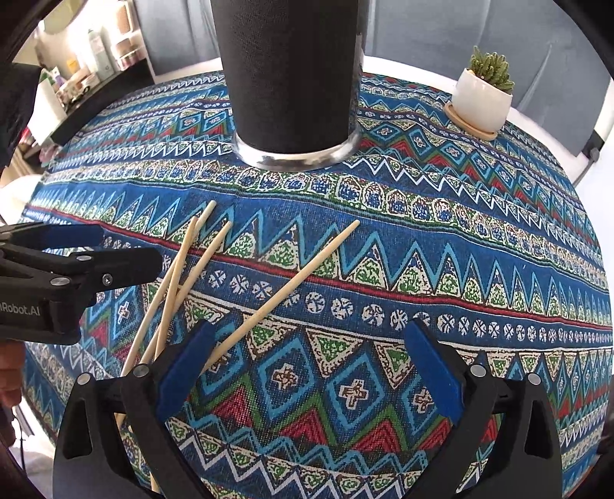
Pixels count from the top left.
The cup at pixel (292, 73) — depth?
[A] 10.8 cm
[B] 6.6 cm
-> A
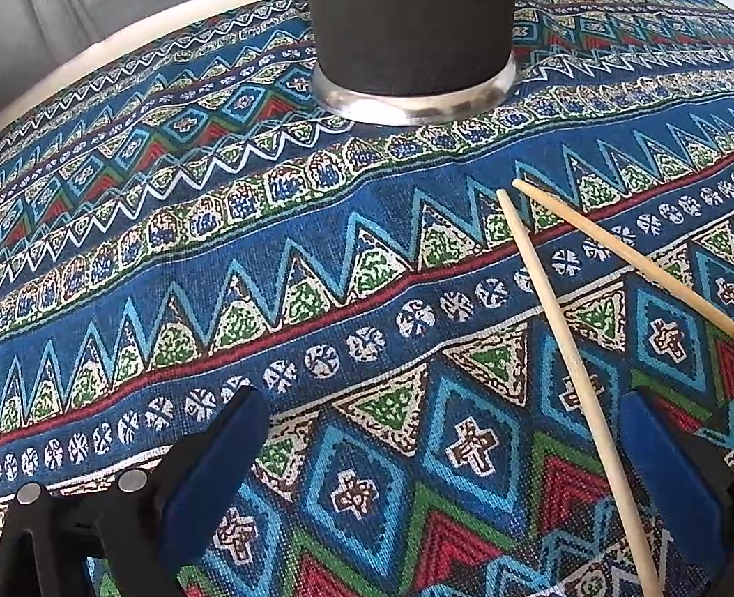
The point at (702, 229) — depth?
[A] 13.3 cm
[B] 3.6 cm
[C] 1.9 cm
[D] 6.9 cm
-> A
